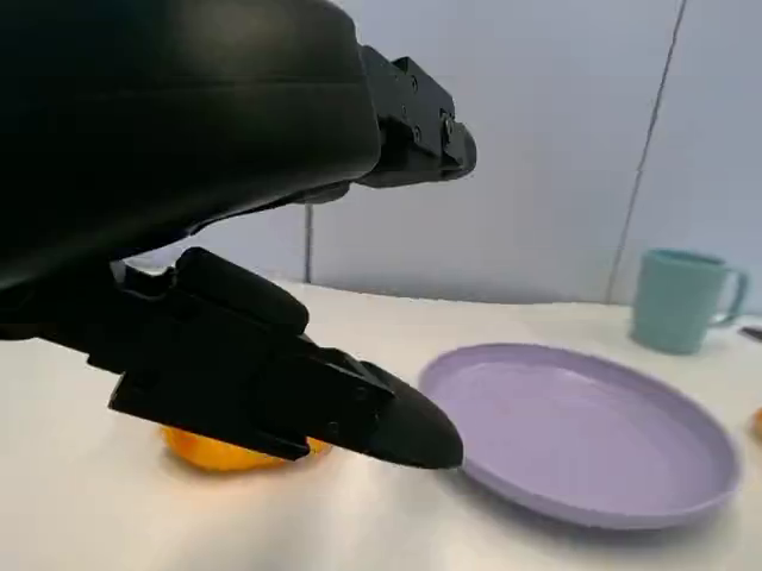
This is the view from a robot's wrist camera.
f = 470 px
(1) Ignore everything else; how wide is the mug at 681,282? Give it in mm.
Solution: 100 mm.
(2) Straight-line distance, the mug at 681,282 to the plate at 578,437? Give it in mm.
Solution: 222 mm.
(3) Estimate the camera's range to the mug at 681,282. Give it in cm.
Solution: 44.5 cm.
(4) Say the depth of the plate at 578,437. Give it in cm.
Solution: 32.2 cm.
